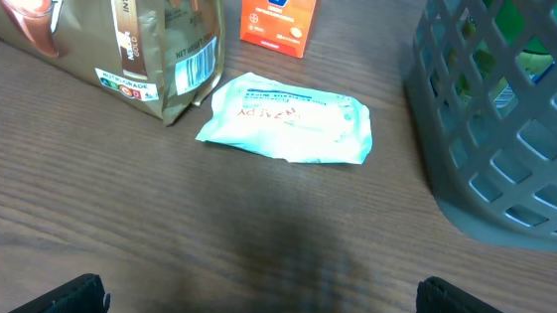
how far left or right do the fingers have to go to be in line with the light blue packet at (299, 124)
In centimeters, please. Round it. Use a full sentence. To line the gripper up with the light blue packet at (299, 124), it needs to move 3 cm to the right.
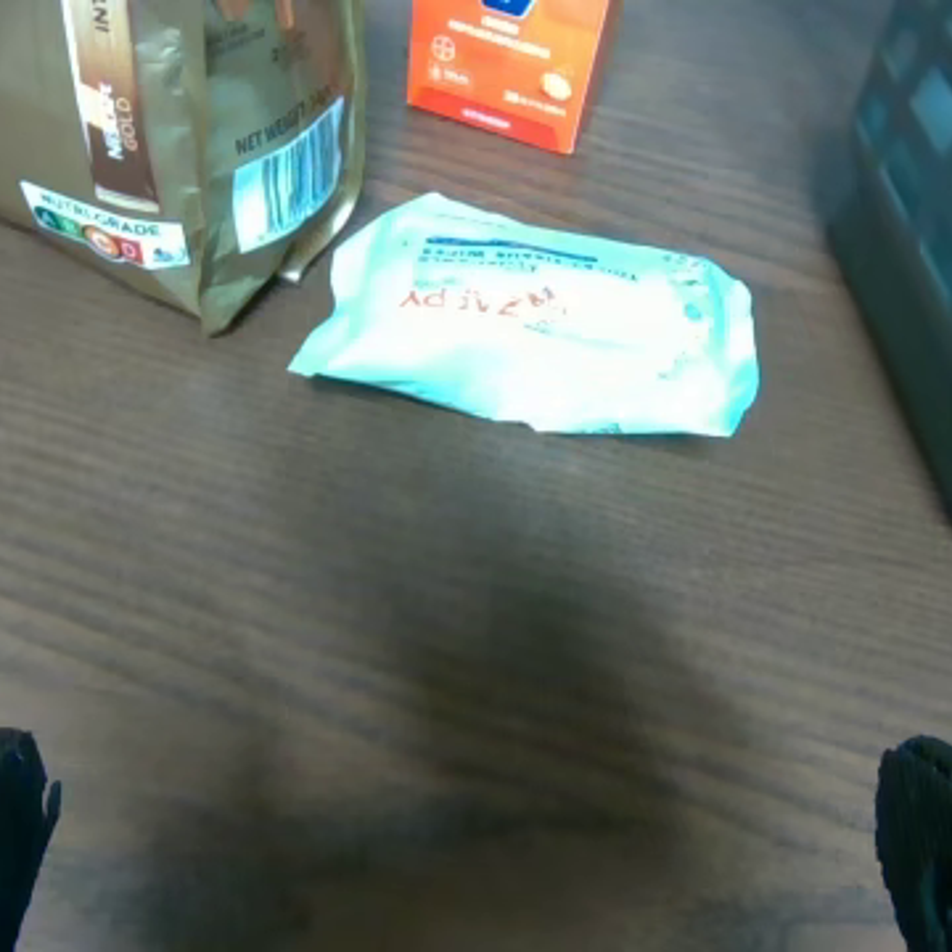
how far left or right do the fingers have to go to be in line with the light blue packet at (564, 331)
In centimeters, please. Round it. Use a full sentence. To line the gripper up with the light blue packet at (564, 331), it needs to move 3 cm to the right.
